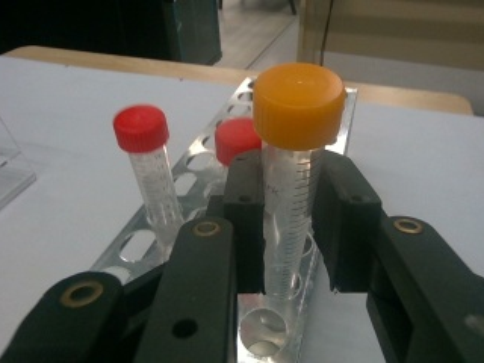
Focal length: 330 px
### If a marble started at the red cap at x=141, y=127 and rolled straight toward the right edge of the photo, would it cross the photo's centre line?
yes

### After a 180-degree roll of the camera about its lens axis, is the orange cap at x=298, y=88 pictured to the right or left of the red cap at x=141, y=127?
left

